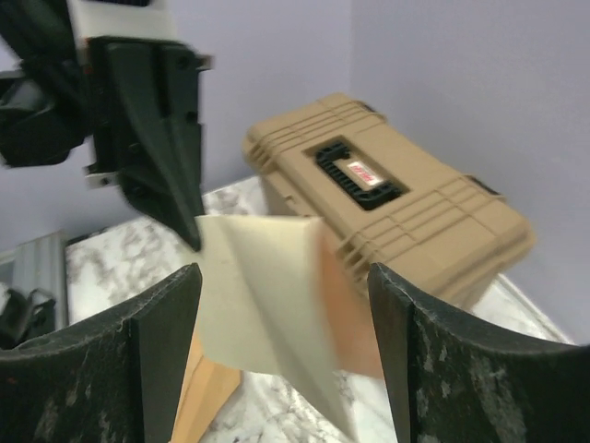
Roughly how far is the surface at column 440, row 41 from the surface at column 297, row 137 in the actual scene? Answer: Around 284mm.
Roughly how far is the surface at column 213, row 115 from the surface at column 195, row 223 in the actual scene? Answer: Around 642mm.
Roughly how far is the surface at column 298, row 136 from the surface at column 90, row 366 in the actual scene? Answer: Around 565mm.
